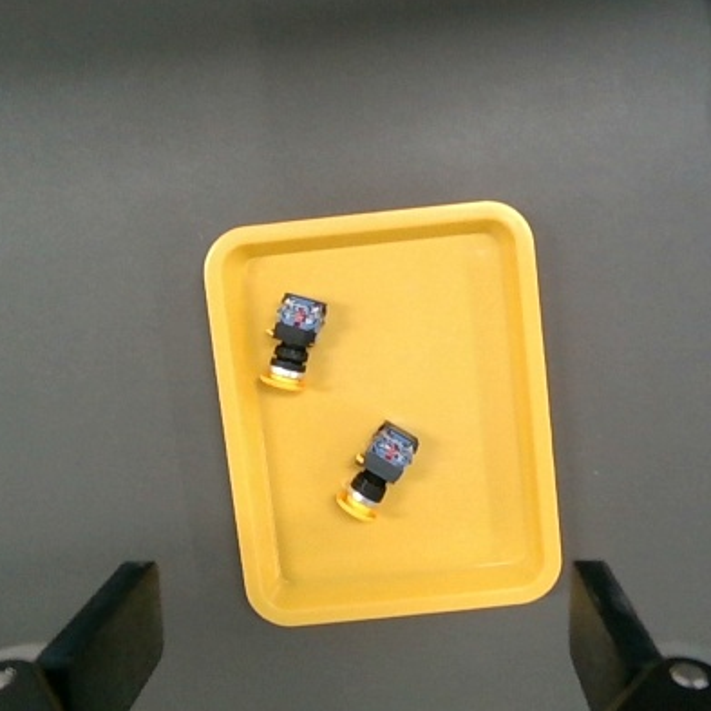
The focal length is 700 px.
Input: how far away is the yellow tray from the camera in this shot
Output: From the viewpoint of this photo, the yellow tray is 59.7 centimetres away.
Input: Check whether the width of the yellow tray is under 16 centimetres.
Output: No.
